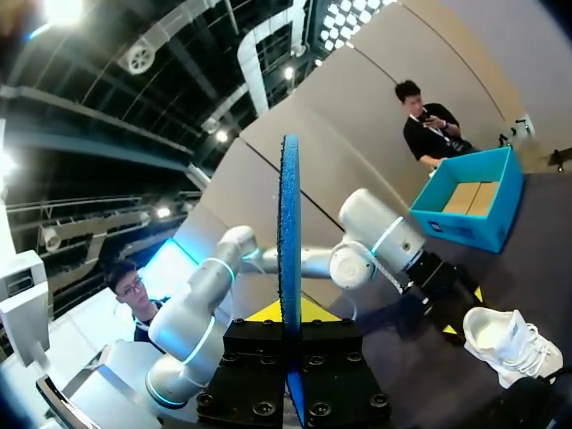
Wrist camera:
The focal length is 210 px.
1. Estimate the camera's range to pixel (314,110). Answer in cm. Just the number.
177.0
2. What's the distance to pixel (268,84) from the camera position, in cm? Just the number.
546.6
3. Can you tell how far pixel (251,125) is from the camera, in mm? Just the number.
1630
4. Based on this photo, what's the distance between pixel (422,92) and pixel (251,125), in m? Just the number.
1.636
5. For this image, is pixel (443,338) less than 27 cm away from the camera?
no
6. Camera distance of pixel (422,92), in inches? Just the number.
56.7
